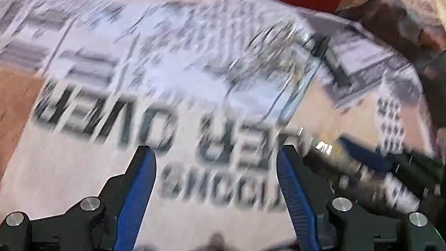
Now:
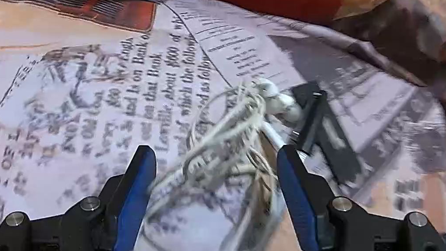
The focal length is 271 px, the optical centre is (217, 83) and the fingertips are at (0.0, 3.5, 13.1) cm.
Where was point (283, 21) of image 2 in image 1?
[303, 8]
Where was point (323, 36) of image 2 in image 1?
[330, 19]
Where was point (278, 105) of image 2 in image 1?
[300, 39]
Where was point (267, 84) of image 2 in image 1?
[294, 29]
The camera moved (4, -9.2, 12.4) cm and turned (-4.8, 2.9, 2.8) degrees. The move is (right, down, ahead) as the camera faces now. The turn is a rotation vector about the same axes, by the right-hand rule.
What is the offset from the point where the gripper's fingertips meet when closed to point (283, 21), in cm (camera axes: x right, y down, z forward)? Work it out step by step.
Same point in image 1: (303, 8)
Lens distortion: too large to triangulate
Estimated depth ≈ 27.8 cm
Right of the camera ≈ 7.1 cm
Down from the camera ≈ -6.7 cm
Offset = (right, down, depth) − fingertips = (7.1, -6.7, 27.8) − (0.0, 3.5, 13.1) = (7.1, -10.2, 14.7) cm
Between the fingers? no
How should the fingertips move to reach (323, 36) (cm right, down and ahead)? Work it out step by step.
Same point in image 1: (330, 19)
Lens distortion: too large to triangulate
Estimated depth ≈ 25.6 cm
Right of the camera ≈ 10.8 cm
Down from the camera ≈ -4.8 cm
Offset = (right, down, depth) − fingertips = (10.8, -4.8, 25.6) − (0.0, 3.5, 13.1) = (10.8, -8.3, 12.5) cm
Between the fingers? no
